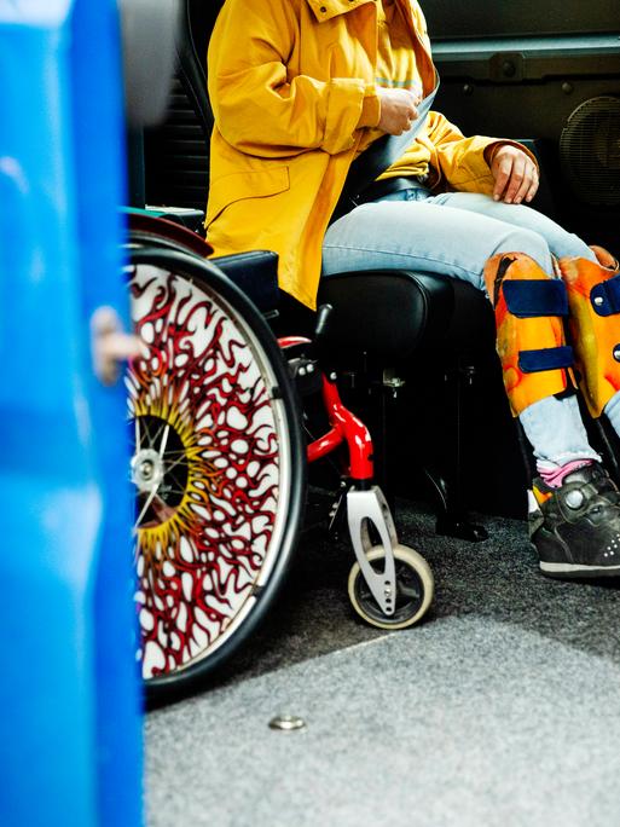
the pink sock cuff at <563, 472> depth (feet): 9
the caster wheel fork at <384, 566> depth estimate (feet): 9
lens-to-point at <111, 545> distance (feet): 6
